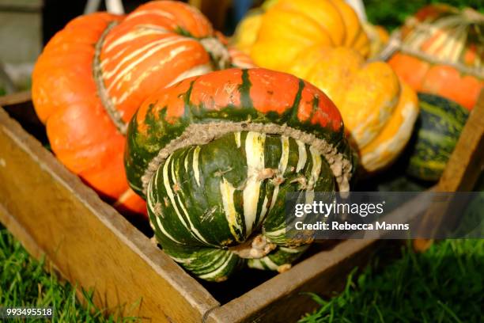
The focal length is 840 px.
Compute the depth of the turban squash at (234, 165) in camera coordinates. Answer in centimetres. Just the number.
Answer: 73.9
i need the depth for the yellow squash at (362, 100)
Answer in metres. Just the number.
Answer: 0.894
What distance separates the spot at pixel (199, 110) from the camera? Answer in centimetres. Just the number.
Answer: 75.6
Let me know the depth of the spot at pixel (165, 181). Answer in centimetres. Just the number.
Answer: 76.5
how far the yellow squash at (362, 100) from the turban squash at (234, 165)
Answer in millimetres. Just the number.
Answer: 216
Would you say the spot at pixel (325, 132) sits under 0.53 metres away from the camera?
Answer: No
